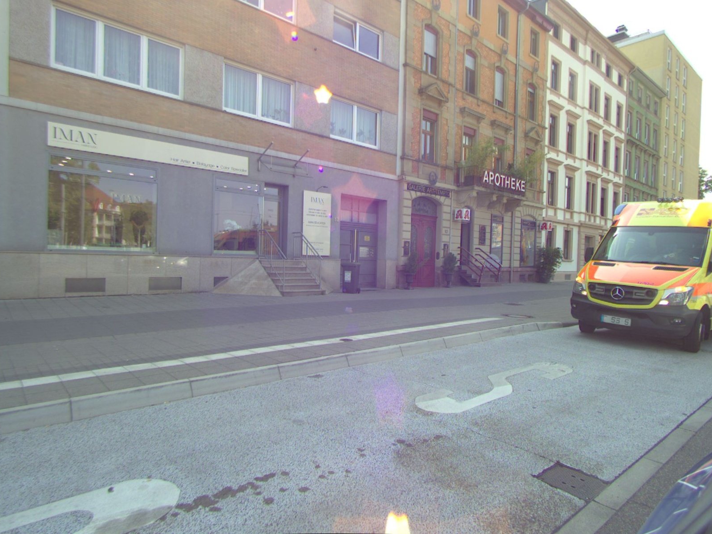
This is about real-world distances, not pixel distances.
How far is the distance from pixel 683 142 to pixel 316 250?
4866cm

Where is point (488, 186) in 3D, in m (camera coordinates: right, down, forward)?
(6.37, -3.74, 21.45)

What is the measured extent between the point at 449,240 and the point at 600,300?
1294 cm

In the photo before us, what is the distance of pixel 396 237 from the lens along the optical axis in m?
18.7

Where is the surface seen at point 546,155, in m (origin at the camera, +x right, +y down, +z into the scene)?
(9.95, -5.64, 23.57)

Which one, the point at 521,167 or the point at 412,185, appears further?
the point at 521,167

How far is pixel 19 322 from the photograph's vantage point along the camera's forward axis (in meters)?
7.15

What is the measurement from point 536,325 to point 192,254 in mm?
9356

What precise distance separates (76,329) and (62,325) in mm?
420

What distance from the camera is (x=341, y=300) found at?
1231cm

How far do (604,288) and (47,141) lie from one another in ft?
41.0

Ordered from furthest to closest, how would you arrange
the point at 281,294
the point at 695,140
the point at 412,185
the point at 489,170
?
1. the point at 695,140
2. the point at 489,170
3. the point at 412,185
4. the point at 281,294

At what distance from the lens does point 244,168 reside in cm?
1383

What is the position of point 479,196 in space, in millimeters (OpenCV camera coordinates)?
(6224, -3413, 22490)

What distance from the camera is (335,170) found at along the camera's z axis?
16418 millimetres

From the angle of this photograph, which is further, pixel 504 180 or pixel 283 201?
pixel 504 180

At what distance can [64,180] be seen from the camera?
50.4 feet

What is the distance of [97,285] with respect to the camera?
11.2m

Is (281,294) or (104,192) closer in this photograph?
(281,294)

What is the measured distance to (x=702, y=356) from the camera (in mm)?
7195

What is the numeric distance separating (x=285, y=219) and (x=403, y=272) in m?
6.05

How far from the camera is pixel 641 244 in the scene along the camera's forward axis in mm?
9660

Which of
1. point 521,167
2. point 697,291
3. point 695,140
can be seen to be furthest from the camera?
point 695,140
